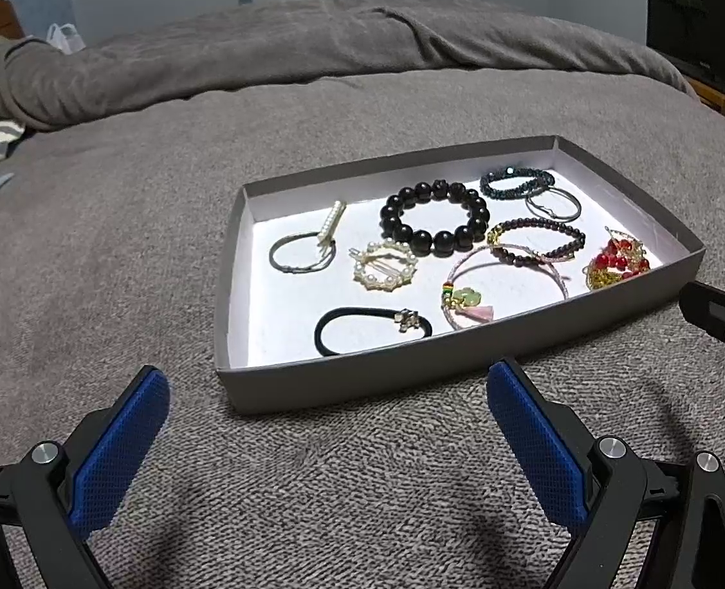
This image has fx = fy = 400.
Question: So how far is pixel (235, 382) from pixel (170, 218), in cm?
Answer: Pixel (235, 382) and pixel (170, 218) are 23 cm apart.

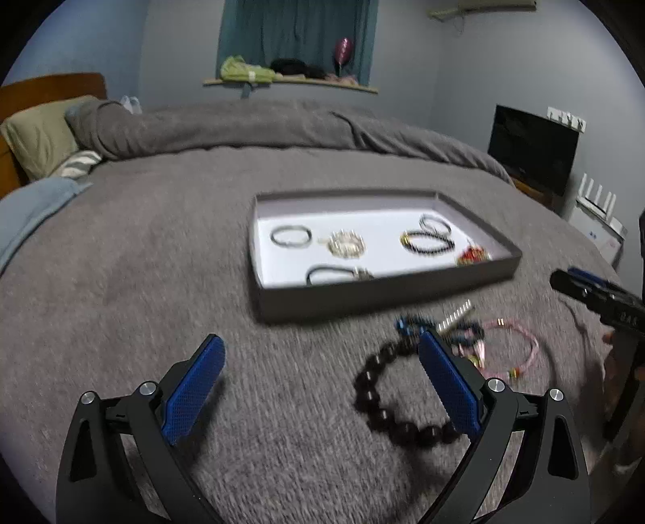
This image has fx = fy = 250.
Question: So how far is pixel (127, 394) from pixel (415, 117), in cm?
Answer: Pixel (127, 394) and pixel (415, 117) are 287 cm apart.

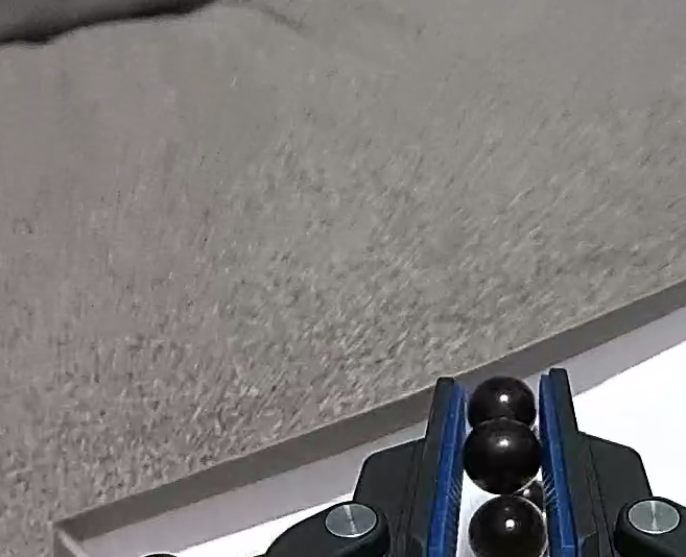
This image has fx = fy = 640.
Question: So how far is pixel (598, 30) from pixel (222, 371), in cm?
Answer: Pixel (598, 30) and pixel (222, 371) are 37 cm apart.

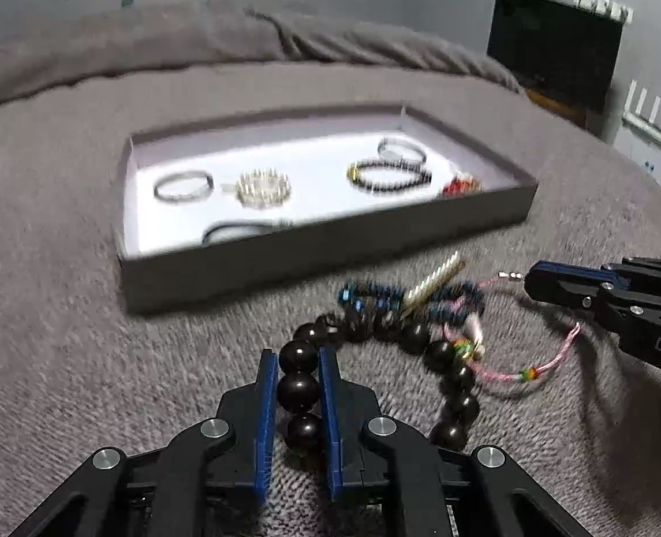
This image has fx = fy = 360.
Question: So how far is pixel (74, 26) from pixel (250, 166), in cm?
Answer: Pixel (74, 26) and pixel (250, 166) are 101 cm apart.

